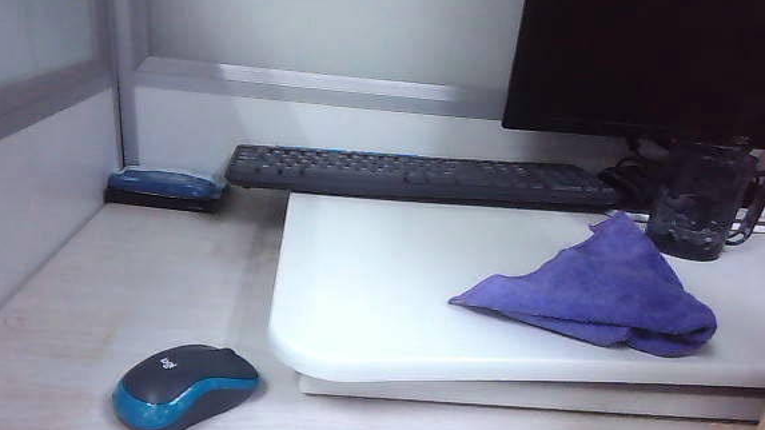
**Considering only width, is the blue-grey mouse at (184, 385) narrow enough to pass between fingers opened to 7 cm?**
yes

**The blue-grey mouse at (184, 385) is fixed in place. Closer to the camera or farther from it: which way does the keyboard at (347, 174) have to go to reach it?**
closer

**In this image, would the blue-grey mouse at (184, 385) be right or left of the keyboard at (347, 174)?**
left

**In the image, to move the keyboard at (347, 174) to the blue-grey mouse at (184, 385), is the direction down or up?**
down

